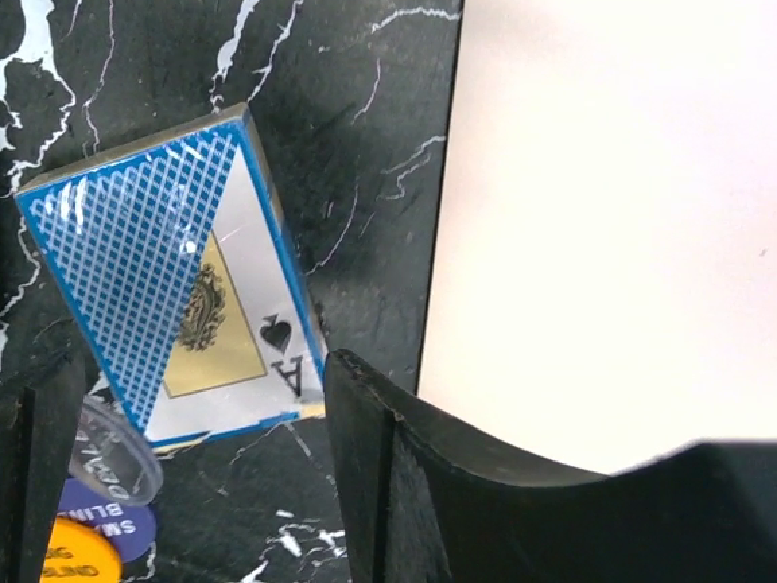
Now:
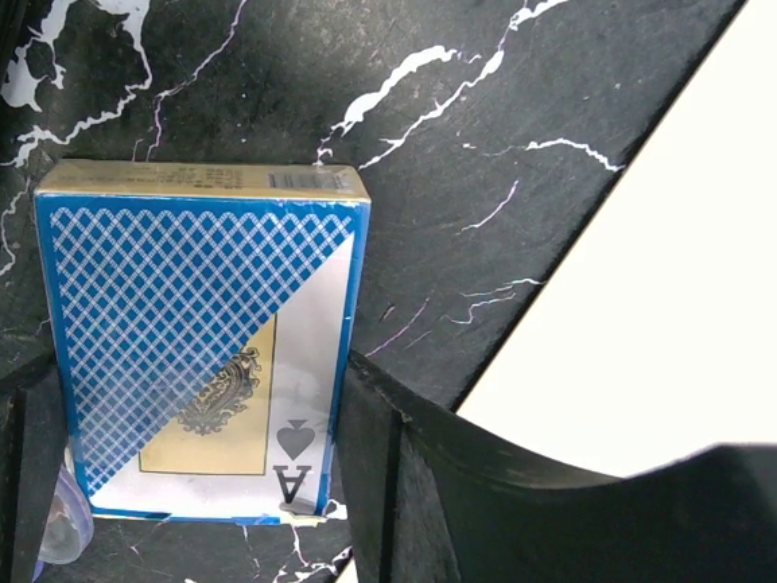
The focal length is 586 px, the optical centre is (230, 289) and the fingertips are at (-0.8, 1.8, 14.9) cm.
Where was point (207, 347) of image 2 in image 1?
[174, 274]
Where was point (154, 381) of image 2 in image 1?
[148, 315]
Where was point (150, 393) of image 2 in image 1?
[149, 326]
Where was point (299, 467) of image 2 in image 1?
[292, 360]
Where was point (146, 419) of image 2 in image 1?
[155, 349]
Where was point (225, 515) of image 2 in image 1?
[253, 420]
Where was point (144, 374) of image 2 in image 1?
[139, 311]
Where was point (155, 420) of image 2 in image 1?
[162, 348]
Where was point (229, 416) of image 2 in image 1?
[216, 328]
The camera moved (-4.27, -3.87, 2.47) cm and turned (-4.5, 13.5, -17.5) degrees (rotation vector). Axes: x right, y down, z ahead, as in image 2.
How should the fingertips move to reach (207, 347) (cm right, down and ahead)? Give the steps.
In image 1: (174, 274)
Lens distortion: small
Corrected for the turn = (174, 274) rotated by (4.5, -13.5, 17.5) degrees = (45, 187)
Shift in x = 45 - 207 = -162 px
Pixels from centre = 45 - 230 = -185 px
Depth = (focal length * move right - pixels from centre * move ahead) / shift = (586 * (-4.27) - (-185) * 2.47) / (-162) = (-2502.22 - (-456.95)) / (-162) = -2045.27 / (-162) = 12.6 cm
Right of the camera = (x - centre x) * depth / focal length = (207 - 230) * 12.6 / 586 = -0.5 cm
Down from the camera = (y - centre y) * depth / focal length = (347 - 289) * 12.6 / 586 = 1.2 cm
From the fingertips = (right, down, depth) - fingertips = (-0.5, 1.2, 12.6) - (-0.8, 1.8, 14.9) = (0.3, -0.6, -2.3) cm
Would closing now pinch that exact spot? no
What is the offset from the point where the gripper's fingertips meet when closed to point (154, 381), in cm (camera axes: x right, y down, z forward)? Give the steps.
In image 1: (148, 315)
Lens distortion: small
Corrected for the turn = (148, 315) rotated by (4.5, -13.5, 17.5) degrees = (4, 220)
Shift in y = 220 - 381 = -161 px
Pixels from centre = 220 - 289 = -69 px
Depth = (focal length * move down - pixels from centre * move ahead) / shift = (586 * (-3.87) - (-69) * 2.47) / (-161) = (-2267.82 - (-170.43)) / (-161) = -2097.39 / (-161) = 13.0 cm
Right of the camera = (x - centre x) * depth / focal length = (154 - 230) * 13.0 / 586 = -1.7 cm
Down from the camera = (y - centre y) * depth / focal length = (381 - 289) * 13.0 / 586 = 2.0 cm
From the fingertips = (right, down, depth) - fingertips = (-1.7, 2.0, 13.0) - (-0.8, 1.8, 14.9) = (-0.9, 0.2, -1.9) cm
Would closing now pinch that exact spot? maybe
